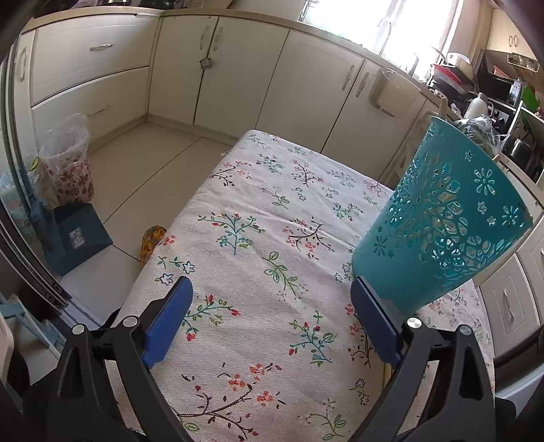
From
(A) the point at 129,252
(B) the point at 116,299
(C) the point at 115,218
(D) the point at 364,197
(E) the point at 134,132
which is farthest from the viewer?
(E) the point at 134,132

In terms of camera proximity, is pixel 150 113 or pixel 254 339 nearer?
pixel 254 339

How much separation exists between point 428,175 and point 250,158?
0.690 ft

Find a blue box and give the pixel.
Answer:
(78, 238)

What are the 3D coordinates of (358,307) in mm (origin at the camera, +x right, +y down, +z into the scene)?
(47, 47, 100)

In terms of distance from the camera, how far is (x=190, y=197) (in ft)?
2.621

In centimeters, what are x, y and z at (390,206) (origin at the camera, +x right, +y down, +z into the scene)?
(10.4, -1.2, 16.0)

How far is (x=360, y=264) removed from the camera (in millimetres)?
184

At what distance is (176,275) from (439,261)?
0.608 ft

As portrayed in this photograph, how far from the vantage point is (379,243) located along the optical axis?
16.3 centimetres

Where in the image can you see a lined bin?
(68, 163)

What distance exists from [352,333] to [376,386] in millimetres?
54

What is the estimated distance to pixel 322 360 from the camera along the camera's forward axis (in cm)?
12.1

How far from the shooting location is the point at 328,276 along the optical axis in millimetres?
177

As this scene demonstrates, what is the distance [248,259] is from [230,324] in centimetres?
5.6

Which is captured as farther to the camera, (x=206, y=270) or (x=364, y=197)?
(x=364, y=197)

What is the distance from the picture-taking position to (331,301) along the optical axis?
0.160m

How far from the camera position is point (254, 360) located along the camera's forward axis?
0.359 ft

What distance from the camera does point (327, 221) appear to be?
0.763 feet

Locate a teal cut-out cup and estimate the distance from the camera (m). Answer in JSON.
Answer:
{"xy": [442, 231], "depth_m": 0.104}

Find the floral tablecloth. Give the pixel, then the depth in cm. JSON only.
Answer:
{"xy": [272, 211], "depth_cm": 21.1}
